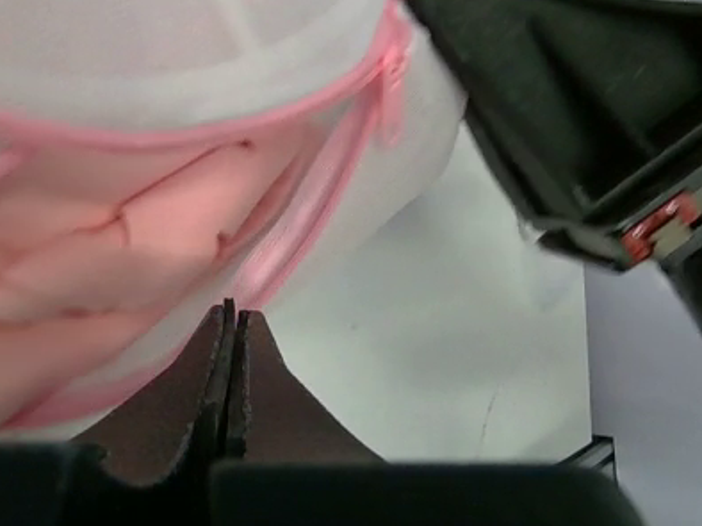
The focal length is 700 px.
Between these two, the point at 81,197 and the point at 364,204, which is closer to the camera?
the point at 81,197

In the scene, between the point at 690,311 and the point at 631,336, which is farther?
the point at 631,336

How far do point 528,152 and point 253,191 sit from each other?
7.3 cm

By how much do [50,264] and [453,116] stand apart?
11.8 cm

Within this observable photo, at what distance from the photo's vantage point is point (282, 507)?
32mm

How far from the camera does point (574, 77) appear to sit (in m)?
0.192

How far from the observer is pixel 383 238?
40.6 cm

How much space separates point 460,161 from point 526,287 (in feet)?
0.467

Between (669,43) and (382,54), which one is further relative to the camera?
(669,43)

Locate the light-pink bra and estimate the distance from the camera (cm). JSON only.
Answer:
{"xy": [82, 261], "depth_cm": 17.0}

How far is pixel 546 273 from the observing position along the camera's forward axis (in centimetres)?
62.0

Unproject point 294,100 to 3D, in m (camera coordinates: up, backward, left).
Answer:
(0.038, -0.160, 0.013)

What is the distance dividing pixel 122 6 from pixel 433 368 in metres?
0.337

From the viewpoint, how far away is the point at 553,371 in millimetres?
627

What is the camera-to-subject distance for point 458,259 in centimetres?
48.5

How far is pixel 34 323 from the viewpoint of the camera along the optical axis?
17.9 cm

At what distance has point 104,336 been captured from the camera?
0.597 ft

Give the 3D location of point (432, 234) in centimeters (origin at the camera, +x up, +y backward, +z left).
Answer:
(1.9, -45.5, -5.1)
